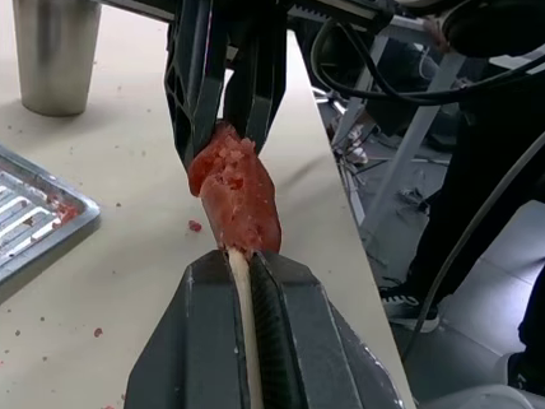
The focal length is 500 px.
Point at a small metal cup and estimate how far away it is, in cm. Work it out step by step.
Location: (54, 43)
Opposite edges: (15, 42), (96, 42)
Size in pixels = 96 - 15 = 81 px
Actual size ≈ 5.5 cm
Distance from the camera = focal length × actual size / size in pixels = 500 × 5.5 / 81 = 34.0 cm
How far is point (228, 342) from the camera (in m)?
0.07
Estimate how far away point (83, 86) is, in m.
0.37
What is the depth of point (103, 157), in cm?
31.9
